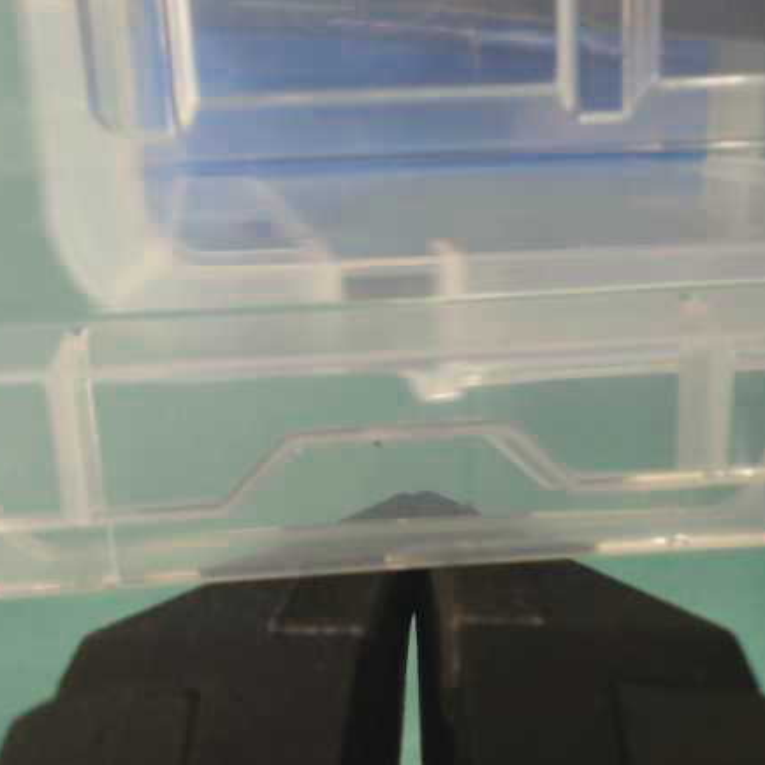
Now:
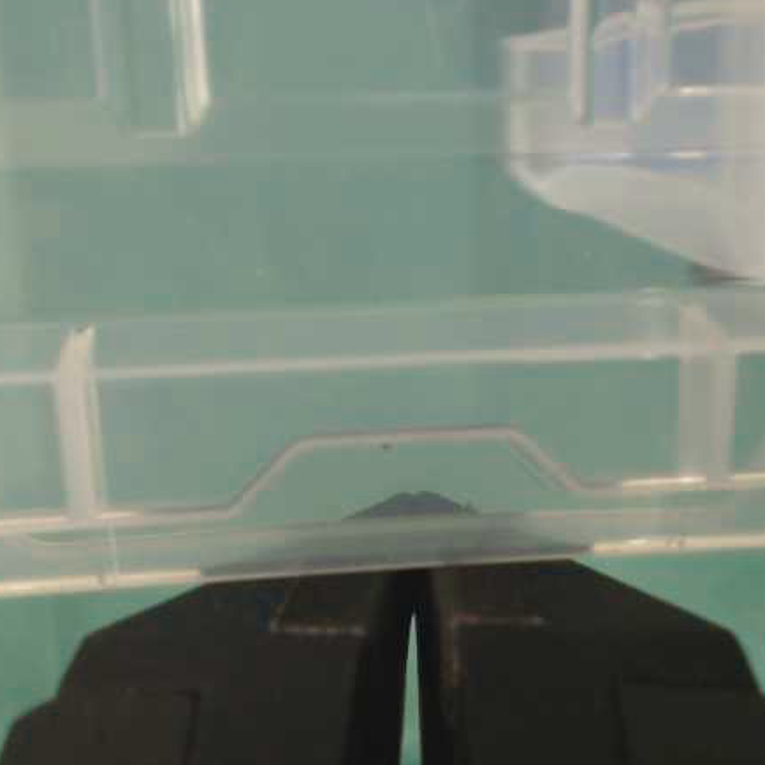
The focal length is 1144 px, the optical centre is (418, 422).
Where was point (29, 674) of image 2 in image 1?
out of view
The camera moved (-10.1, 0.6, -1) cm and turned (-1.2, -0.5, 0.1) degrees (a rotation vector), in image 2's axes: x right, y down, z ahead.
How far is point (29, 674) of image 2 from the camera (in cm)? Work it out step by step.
Same point in image 1: out of view, so can't triangulate
Depth ≈ 35.9 cm
